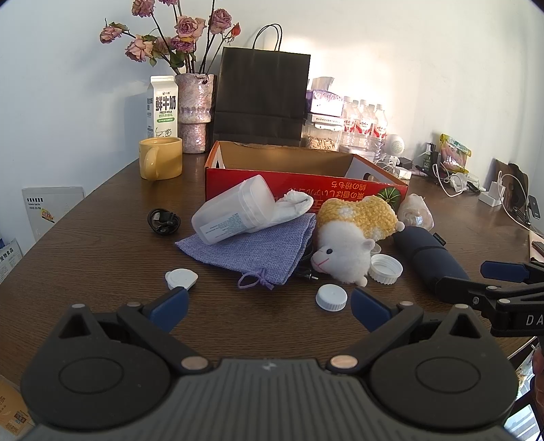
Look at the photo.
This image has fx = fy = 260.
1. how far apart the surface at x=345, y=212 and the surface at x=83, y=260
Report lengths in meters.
Around 0.313 m.
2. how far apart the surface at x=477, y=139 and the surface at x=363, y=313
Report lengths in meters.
Around 1.269 m.
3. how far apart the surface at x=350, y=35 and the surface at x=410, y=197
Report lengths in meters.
Around 0.664 m.
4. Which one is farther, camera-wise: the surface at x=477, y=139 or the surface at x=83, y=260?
The surface at x=477, y=139 lies farther out.
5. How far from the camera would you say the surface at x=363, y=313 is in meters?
It's about 0.117 m away.
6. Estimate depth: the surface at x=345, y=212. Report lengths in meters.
The surface at x=345, y=212 sits about 0.286 m away.
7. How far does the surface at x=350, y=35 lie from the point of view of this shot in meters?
Its depth is about 0.670 m.
